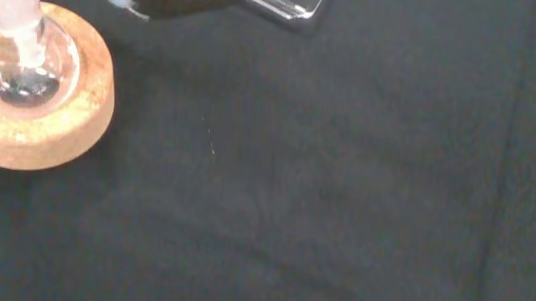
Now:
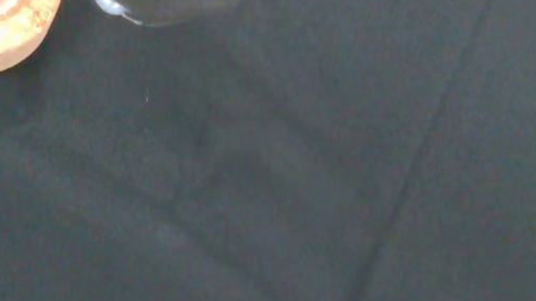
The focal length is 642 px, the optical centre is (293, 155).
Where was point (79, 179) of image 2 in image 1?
[164, 236]
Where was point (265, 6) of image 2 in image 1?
[307, 46]
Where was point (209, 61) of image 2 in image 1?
[264, 106]
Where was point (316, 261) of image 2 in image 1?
[421, 273]
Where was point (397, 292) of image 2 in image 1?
[523, 291]
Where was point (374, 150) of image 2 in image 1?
[454, 152]
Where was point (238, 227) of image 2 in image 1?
[330, 253]
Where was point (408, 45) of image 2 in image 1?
[464, 46]
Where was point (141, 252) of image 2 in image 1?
[237, 295]
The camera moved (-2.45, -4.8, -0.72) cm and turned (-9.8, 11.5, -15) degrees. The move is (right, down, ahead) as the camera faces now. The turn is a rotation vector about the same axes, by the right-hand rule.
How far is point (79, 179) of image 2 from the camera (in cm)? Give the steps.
Match in image 1: (164, 236)
Lens distortion: small
Corrected for the turn = (164, 236) rotated by (9.8, -11.5, 15) degrees = (21, 72)
Shift in y = 72 − 179 = -107 px
Pixels from centre = 72 − 155 = -83 px
Depth = (focal length × move down − pixels from centre × move ahead) / shift = (642 × (-4.8) − (-83) × (-0.72)) / (-107) = (-3081.6 − 59.76) / (-107) = -3141.36 / (-107) = 29.4 cm
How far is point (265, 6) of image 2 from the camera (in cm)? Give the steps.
Match in image 1: (307, 46)
Lens distortion: small
Corrected for the turn = (307, 46) rotated by (9.8, -11.5, 15) degrees = (220, -82)
Shift in y = -82 − 6 = -88 px
Pixels from centre = -82 − 155 = -237 px
Depth = (focal length × move down − pixels from centre × move ahead) / shift = (642 × (-4.8) − (-237) × (-0.72)) / (-88) = (-3081.6 − 170.64) / (-88) = -3252.24 / (-88) = 37.0 cm
